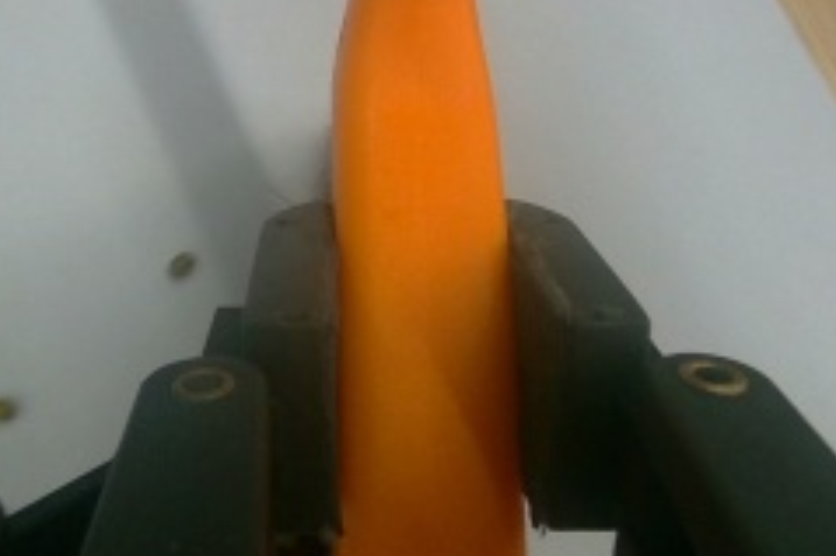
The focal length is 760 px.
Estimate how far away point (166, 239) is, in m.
0.155
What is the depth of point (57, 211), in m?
0.150
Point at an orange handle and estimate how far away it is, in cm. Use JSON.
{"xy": [431, 550], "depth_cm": 8.4}
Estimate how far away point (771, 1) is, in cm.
23.3
